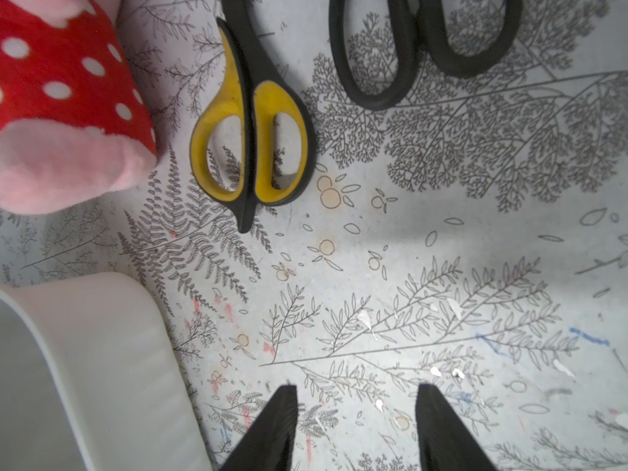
**Question:** Before approaching the black-handled scissors at pixel (417, 30), how far must I move horizontally and vertically to be lined up? I need it in millimetres.
**Answer:** Right 23 mm, up 107 mm

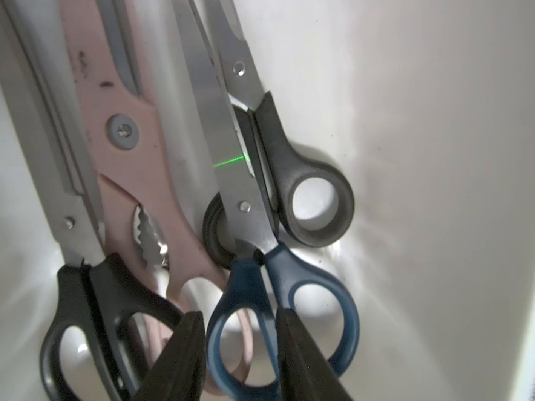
**Question:** Before approaching the scissors at pixel (260, 251), how far must I move horizontally and vertically to be lined up? I need it in millimetres.
**Answer:** Right 9 mm, up 19 mm

